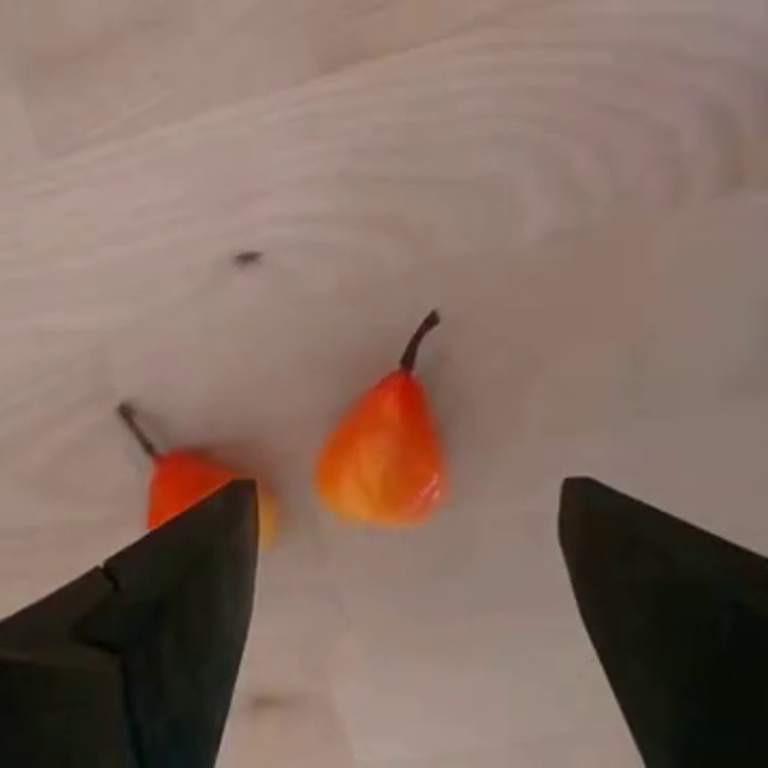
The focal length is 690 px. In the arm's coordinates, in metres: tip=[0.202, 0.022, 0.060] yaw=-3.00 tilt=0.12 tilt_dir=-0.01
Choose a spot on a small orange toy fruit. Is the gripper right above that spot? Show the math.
Small orange toy fruit: pixel (376, 478)
Going straight down, the gripper lands at: (414, 385)
Gap right in the image: about -0.008 m
Gap up in the image: about -0.019 m
Image right, in the arm's axes = (cos(yaw), sin(yaw)) = (cos(-3.00), sin(-3.00)) = (-0.990, -0.141)
Image up, in the arm's axes = (-sin(yaw), cos(yaw)) = (0.141, -0.990)
Move = gap right * image right + gap up * image up = -0.008 * (-0.990, -0.141) + (-0.019) * (0.141, -0.990) = (0.005, 0.020) m
Goal = tip + move = (0.202, 0.022) + (0.005, 0.020) = (0.207, 0.042) m
Distance to move = sqrt(0.005^2 + 0.020^2) = 0.021 m
Lined up (within 0.02 m)? 0.021 >= 0.02, so no
